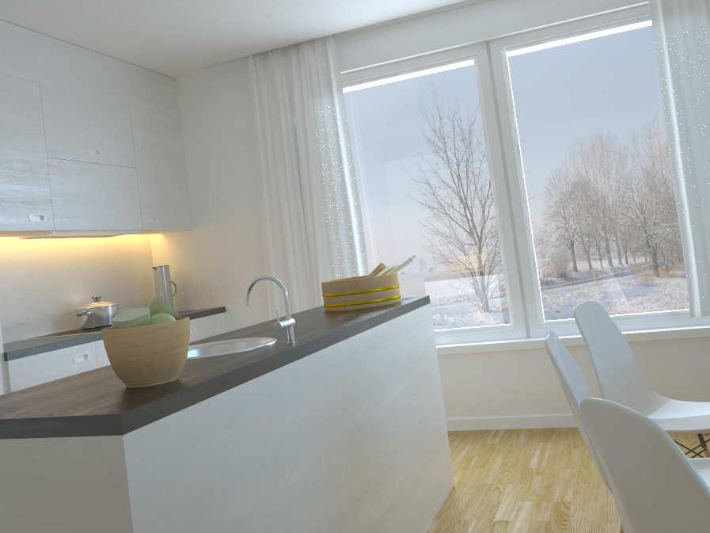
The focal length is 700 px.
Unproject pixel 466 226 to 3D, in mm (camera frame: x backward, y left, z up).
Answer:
(-4611, -731, 267)

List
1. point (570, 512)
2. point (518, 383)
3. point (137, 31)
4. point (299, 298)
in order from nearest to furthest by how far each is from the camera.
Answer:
point (570, 512), point (137, 31), point (518, 383), point (299, 298)

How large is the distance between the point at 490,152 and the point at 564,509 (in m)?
2.27

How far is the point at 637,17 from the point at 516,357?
219 centimetres

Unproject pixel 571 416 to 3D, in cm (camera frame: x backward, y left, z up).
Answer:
(-436, -131, -91)

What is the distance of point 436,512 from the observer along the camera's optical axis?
322cm

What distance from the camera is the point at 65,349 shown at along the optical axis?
11.9ft

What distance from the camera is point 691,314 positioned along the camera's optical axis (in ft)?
13.3

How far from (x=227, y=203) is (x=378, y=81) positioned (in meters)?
1.41

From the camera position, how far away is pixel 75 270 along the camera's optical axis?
4566mm

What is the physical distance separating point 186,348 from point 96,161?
300cm

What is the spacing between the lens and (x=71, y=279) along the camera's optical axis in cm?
452

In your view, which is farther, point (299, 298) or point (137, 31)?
point (299, 298)

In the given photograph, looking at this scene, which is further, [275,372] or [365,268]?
[365,268]

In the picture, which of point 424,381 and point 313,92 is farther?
point 313,92

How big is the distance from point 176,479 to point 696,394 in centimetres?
356

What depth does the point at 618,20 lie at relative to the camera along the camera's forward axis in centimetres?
419

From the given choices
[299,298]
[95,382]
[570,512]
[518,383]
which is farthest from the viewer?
[299,298]

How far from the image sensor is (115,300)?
4904 millimetres

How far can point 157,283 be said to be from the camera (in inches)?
200

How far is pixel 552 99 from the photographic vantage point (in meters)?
4.38

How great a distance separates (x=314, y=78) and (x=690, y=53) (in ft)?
7.60

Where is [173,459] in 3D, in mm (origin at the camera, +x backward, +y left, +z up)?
(-1457, 373, -396)
